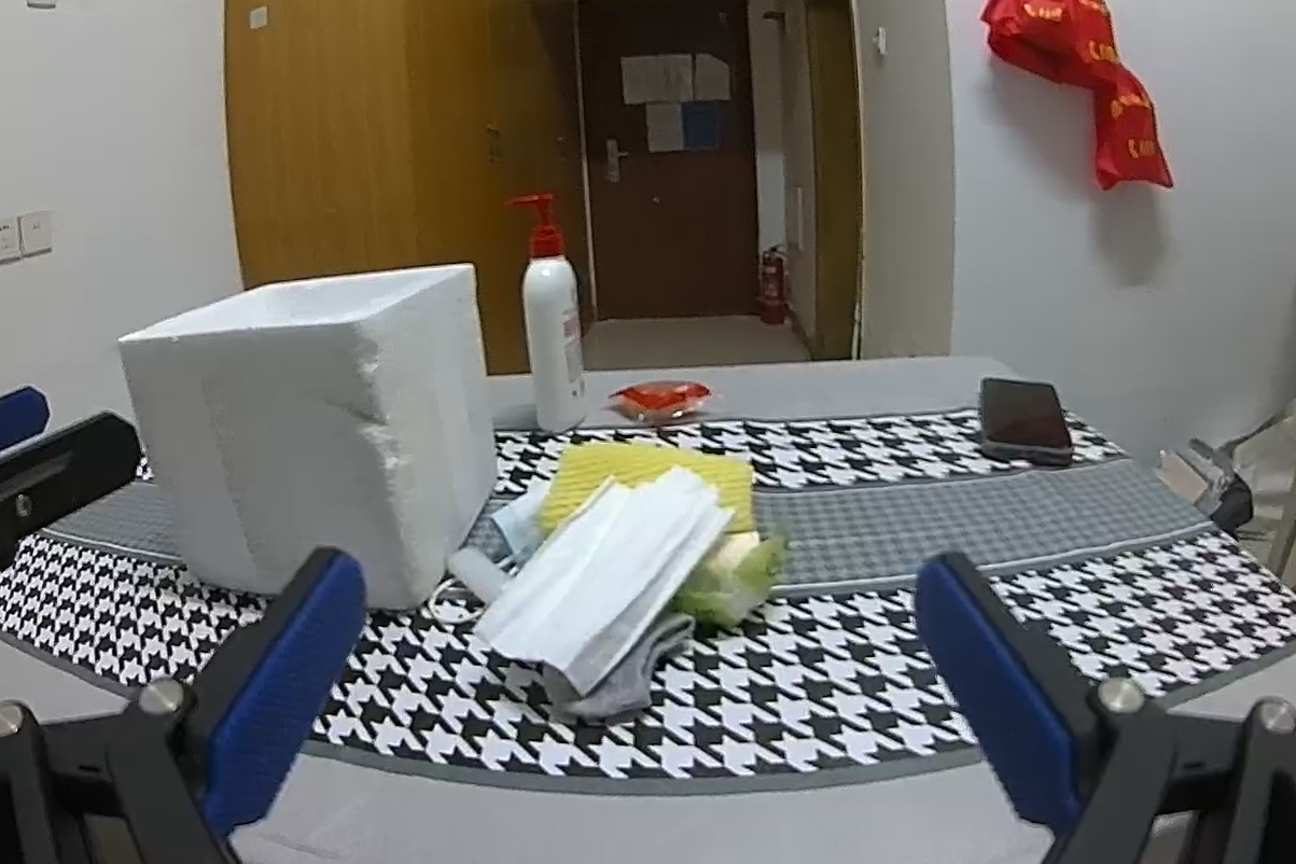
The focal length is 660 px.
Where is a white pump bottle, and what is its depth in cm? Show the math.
Pixel: (552, 342)
Endpoints: (541, 195), (561, 430)
Size in pixels = sqrt((561 - 541)**2 + (430 - 195)**2) = 236 px
True size ~ 19.8 cm
Distance = focal length * true size / size in pixels = 660 * 19.8 / 236 = 55.4 cm
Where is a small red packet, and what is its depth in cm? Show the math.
Pixel: (659, 400)
Endpoints: (614, 407), (709, 397)
Size in pixels = sqrt((709 - 614)**2 + (407 - 397)**2) = 96 px
True size ~ 8.7 cm
Distance = focal length * true size / size in pixels = 660 * 8.7 / 96 = 59.8 cm
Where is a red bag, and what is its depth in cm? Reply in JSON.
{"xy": [1080, 61], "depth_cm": 109.1}
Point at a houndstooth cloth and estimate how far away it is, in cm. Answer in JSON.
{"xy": [744, 709], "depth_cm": 25.0}
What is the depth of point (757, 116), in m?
3.757
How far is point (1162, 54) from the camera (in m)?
1.131
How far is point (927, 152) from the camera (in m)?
1.458
